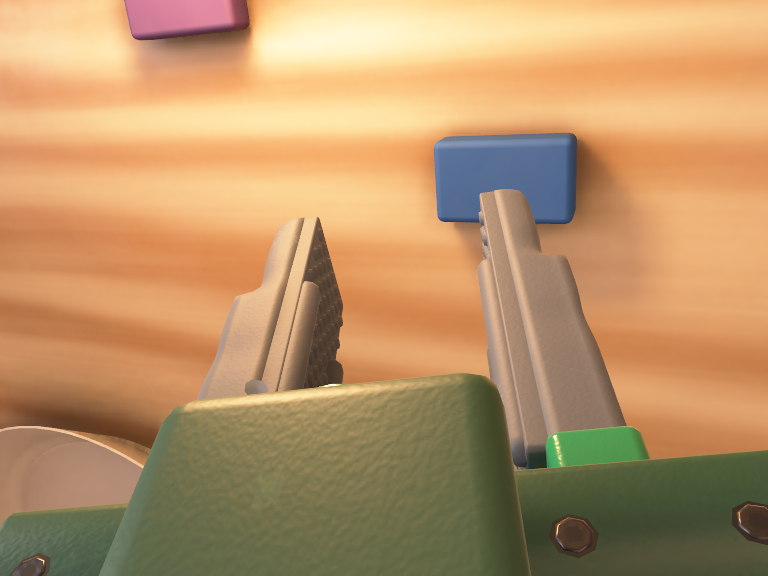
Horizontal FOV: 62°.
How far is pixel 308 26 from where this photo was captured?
0.841ft

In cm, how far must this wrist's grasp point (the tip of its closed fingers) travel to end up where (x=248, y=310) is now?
4.8

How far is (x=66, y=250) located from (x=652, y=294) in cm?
29.8

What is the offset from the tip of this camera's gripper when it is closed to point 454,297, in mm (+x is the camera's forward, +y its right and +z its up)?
(120, 25, -13)

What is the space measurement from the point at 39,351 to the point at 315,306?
33.2 cm

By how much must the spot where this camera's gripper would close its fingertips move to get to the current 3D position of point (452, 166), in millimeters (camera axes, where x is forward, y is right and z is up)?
(83, 20, 37)

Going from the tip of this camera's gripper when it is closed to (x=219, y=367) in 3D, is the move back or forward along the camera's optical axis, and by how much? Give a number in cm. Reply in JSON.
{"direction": "back", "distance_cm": 4.6}

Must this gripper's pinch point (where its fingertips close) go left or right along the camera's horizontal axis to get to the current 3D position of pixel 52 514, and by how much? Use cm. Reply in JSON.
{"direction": "left", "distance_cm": 4.7}

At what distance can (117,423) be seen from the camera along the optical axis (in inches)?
15.35

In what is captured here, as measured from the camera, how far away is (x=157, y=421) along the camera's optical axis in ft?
1.234

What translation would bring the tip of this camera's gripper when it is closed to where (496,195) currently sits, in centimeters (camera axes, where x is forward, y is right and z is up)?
(-1.5, 2.0, 1.2)

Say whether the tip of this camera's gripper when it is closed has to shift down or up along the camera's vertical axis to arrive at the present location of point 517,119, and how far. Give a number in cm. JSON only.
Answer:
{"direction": "up", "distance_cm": 5.5}

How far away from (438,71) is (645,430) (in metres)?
0.171

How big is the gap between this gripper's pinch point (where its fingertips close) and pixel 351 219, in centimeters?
12.7

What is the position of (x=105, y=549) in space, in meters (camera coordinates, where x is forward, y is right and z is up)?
(0.074, -0.032, -0.030)

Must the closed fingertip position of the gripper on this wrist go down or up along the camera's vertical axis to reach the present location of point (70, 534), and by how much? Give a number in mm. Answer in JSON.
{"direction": "down", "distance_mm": 38}

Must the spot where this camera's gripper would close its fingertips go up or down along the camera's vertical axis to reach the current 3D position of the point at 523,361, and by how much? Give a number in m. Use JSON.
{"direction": "down", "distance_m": 0.020}

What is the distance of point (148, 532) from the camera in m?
0.048

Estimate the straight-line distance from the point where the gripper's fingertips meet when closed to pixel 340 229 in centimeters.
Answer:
13.1

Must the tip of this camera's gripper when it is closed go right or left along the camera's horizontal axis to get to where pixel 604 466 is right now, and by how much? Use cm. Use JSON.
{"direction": "right", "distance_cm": 1.9}
